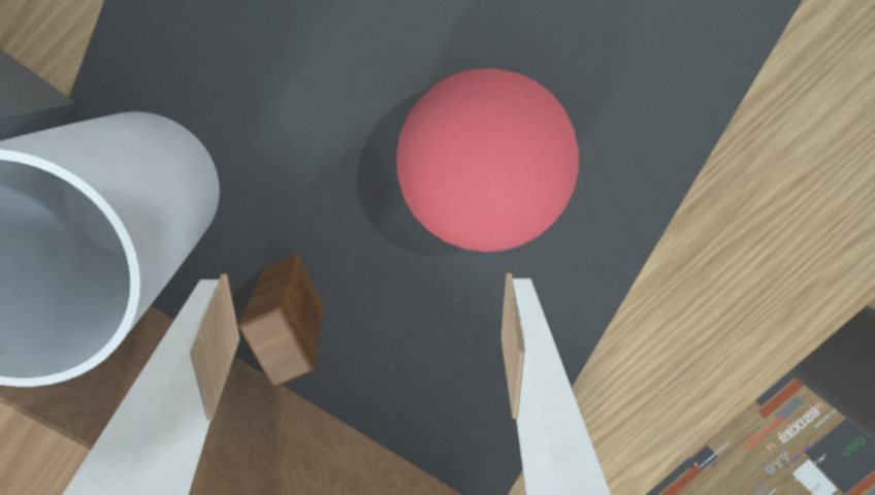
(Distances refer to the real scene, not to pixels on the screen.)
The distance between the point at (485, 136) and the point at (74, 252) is 14cm.
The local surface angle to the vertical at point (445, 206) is 52°.
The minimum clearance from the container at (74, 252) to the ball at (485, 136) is 6cm.
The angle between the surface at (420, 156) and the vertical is 38°.
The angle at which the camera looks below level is 72°.
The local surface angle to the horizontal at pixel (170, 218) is 89°.
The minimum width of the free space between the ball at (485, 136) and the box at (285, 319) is 5cm.
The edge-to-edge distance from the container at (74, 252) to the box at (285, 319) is 2cm.
